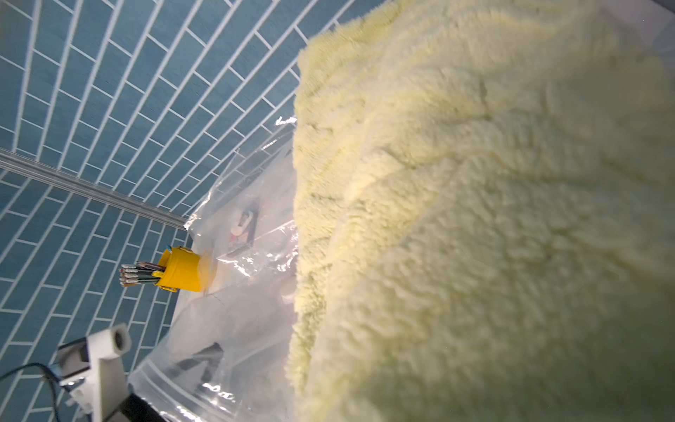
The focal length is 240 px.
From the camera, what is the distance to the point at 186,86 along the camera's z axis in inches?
20.14

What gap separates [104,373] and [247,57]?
19.92 inches

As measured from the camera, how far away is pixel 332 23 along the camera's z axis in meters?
0.436

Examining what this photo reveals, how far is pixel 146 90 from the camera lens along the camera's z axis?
512mm

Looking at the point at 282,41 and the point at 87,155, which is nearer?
the point at 282,41

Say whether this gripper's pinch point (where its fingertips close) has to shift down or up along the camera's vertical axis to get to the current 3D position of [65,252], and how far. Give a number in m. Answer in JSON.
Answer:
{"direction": "down", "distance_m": 0.037}

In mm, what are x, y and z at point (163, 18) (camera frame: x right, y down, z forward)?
(-309, -326, 414)

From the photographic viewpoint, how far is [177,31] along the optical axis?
1.418 feet

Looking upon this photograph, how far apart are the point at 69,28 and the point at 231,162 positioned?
0.360 metres

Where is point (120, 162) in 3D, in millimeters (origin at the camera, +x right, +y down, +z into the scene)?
(-618, -145, 664)

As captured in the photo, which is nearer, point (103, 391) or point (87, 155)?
point (103, 391)

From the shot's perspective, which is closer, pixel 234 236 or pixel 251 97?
pixel 251 97

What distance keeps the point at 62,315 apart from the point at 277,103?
0.742m

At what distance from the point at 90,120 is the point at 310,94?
2.102 feet

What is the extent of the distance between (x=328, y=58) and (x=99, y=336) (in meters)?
0.356

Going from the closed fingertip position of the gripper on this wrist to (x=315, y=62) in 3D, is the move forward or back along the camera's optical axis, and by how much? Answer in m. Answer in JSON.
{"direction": "forward", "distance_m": 0.164}

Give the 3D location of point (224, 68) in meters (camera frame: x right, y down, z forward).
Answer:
(-0.240, -0.287, 0.489)

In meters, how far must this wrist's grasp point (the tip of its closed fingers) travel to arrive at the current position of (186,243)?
0.991

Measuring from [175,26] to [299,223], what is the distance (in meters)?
0.479

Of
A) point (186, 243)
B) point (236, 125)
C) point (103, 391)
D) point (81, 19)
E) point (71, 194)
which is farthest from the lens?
point (186, 243)

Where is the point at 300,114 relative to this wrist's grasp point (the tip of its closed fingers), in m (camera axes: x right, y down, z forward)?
(-0.043, -0.155, 0.161)

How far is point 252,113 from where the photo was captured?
1.897 ft

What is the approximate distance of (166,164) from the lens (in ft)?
2.244

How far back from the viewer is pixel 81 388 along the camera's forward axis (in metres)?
0.231

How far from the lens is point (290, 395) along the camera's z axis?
0.222ft

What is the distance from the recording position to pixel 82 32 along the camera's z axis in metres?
0.423

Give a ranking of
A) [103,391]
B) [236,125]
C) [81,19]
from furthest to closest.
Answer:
[236,125] → [81,19] → [103,391]
